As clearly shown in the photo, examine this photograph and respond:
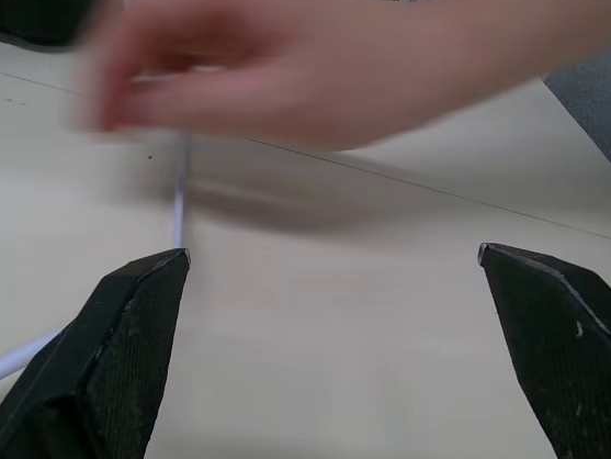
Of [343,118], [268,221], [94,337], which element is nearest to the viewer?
[94,337]

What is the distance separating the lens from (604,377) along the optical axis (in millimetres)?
64

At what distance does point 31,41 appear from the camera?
0.859 ft

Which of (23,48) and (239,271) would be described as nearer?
(239,271)

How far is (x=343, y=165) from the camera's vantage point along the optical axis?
25.5cm

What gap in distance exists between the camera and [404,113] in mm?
154

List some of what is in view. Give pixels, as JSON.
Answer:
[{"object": "cord", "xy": [179, 196]}]

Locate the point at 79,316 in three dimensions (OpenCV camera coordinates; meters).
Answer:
(-0.035, 0.014, 0.067)

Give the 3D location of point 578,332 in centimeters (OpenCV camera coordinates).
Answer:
(4.3, 1.6, 7.0)

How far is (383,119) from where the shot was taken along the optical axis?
0.501 feet

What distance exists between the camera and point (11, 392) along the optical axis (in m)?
0.058

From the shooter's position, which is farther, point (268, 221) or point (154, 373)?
point (268, 221)

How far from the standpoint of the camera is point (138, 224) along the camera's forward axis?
18.1 cm

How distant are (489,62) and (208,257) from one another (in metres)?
0.130

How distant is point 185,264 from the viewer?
10.1cm

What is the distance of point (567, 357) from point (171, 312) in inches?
2.86

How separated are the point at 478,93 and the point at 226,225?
116 millimetres

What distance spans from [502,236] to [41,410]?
0.802 feet
